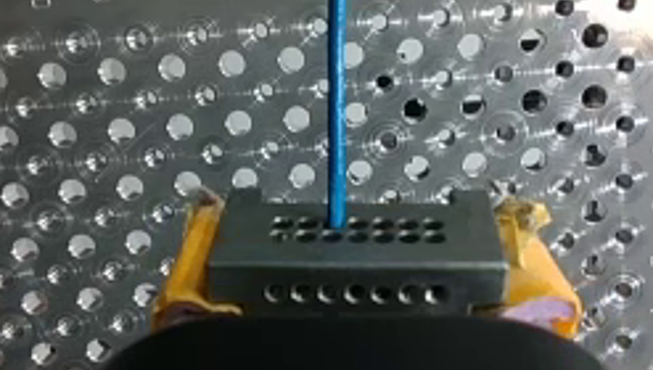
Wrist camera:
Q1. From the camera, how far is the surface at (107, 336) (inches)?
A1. 11.7 in

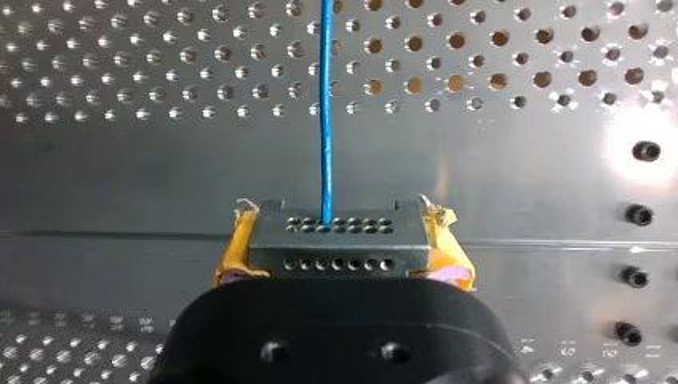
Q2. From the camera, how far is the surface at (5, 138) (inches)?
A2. 11.5 in

